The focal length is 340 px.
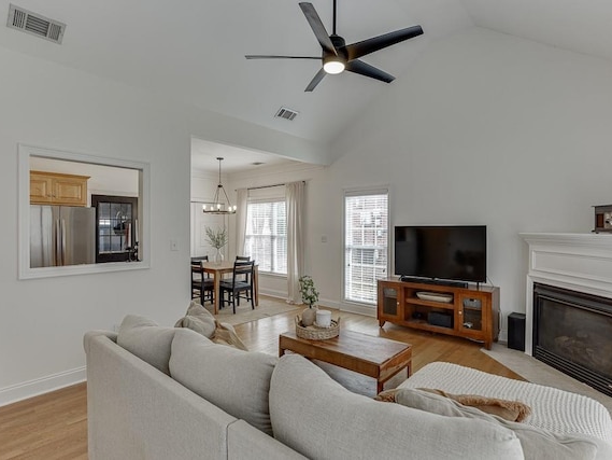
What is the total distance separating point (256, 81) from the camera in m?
4.04

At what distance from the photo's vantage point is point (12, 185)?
2821 millimetres

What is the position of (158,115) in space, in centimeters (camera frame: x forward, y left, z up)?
(368, 157, 122)

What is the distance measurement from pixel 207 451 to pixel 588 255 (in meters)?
3.55

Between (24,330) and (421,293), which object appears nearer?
(24,330)

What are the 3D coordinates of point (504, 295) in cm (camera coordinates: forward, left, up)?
(422, -249, -82)

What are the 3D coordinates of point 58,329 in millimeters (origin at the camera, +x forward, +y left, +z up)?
(3073, 2190, -877)

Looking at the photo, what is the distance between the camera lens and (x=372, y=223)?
218 inches

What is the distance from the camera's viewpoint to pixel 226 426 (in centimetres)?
106

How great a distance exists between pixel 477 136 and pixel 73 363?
5.15 m

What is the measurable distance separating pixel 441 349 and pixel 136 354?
11.2ft

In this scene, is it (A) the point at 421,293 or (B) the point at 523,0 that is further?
(A) the point at 421,293

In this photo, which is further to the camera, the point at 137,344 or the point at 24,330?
the point at 24,330

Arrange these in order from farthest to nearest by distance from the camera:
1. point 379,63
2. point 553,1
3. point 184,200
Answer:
point 379,63 > point 184,200 > point 553,1

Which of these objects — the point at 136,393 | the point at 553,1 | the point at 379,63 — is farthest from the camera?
the point at 379,63

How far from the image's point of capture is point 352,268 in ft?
19.1

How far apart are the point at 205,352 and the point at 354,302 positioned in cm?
457

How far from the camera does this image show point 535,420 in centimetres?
156

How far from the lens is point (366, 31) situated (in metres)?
4.01

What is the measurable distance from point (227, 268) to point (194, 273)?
1.08 meters

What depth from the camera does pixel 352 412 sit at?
894 millimetres

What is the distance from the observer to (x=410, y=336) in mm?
4444

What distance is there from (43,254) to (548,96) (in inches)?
224
